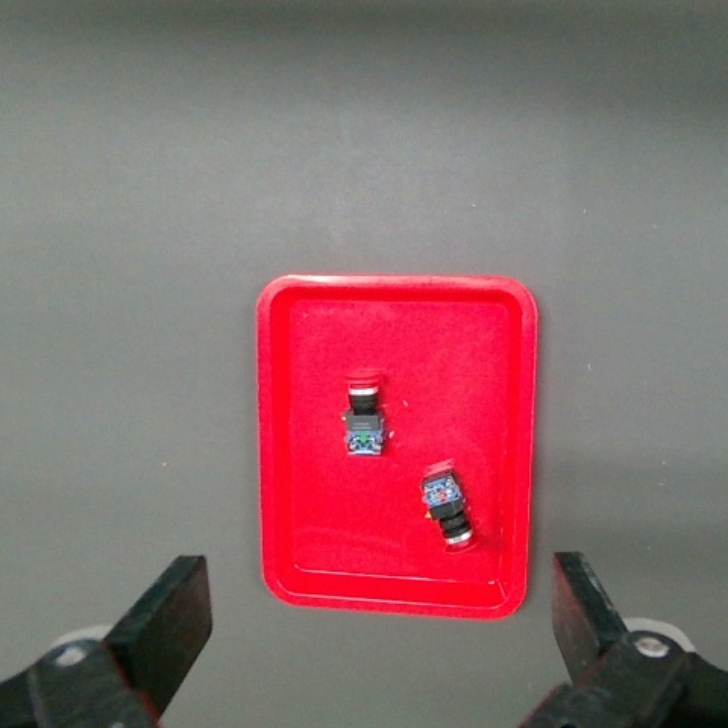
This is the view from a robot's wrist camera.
Measure the width of the red tray from the image. -> 10.6 inches
